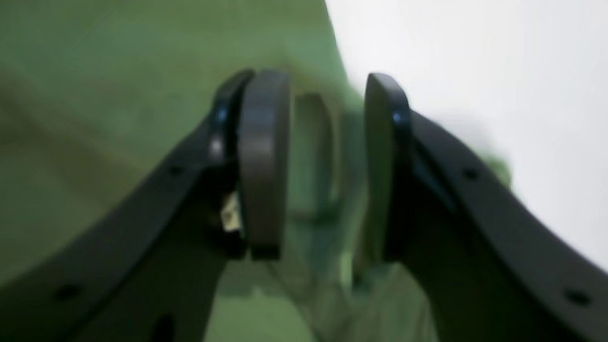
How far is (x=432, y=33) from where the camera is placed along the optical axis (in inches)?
7.27

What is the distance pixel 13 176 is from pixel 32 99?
3.3 cm

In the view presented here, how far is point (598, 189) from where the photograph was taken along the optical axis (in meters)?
0.190

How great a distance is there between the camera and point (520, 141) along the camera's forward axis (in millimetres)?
192

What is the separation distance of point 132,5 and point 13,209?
0.095 m

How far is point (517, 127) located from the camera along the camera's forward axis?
19.0cm

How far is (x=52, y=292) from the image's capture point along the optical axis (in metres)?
0.058

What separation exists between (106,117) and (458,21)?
0.150m

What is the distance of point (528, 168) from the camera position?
0.195 m

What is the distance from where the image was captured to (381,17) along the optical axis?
0.187m

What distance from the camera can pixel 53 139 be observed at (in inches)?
6.87

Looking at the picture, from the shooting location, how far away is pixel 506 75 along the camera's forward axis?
0.184m

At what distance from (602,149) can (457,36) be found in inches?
3.17

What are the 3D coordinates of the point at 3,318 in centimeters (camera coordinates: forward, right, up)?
(5.4, -3.5, -1.7)

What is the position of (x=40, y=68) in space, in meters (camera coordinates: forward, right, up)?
(0.172, -0.103, 0.040)

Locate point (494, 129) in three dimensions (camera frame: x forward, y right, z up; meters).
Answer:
(0.193, 0.087, 0.019)

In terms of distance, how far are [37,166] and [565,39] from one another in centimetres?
22.2
